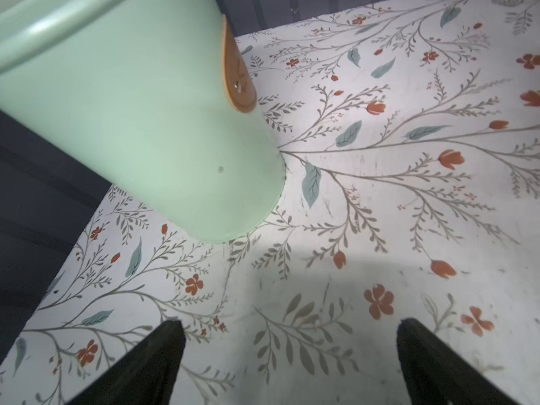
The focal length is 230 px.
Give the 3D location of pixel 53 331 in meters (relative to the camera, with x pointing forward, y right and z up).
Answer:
(0.198, -0.174, -0.098)

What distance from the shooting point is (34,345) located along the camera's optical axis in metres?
0.198

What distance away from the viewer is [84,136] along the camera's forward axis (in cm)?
9.9

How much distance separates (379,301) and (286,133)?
0.154m

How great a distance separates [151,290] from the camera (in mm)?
184

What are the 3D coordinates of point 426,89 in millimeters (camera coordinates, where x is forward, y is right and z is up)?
(183, 134, 90)

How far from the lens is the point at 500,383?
9.3 centimetres

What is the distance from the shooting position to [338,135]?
0.635 ft

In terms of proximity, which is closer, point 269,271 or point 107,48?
point 107,48

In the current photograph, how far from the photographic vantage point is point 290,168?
0.194m

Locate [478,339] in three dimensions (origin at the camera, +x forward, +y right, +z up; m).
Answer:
(0.103, 0.101, -0.062)

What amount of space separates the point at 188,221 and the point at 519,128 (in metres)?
0.232

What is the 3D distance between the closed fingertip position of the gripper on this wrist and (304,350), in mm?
45

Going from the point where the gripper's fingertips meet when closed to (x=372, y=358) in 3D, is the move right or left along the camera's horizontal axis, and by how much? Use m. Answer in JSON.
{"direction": "right", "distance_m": 0.046}

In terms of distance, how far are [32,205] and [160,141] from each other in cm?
23.9

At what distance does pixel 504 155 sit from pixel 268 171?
15.7 centimetres

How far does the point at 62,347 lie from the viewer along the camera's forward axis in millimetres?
188

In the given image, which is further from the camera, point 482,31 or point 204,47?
point 482,31

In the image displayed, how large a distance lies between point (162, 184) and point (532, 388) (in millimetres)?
192

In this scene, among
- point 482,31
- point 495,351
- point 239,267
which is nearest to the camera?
point 495,351

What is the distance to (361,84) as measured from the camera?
0.214 m

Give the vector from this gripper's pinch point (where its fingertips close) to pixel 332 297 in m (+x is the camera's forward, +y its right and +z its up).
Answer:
(0.040, 0.031, -0.004)

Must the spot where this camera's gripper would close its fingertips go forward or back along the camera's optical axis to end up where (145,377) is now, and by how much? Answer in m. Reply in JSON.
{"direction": "back", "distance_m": 0.018}

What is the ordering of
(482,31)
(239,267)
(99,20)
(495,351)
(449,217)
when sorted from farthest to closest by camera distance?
(482,31), (239,267), (449,217), (495,351), (99,20)

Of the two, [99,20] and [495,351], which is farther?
[495,351]

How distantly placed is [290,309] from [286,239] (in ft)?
0.146

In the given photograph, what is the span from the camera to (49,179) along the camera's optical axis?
0.870 ft
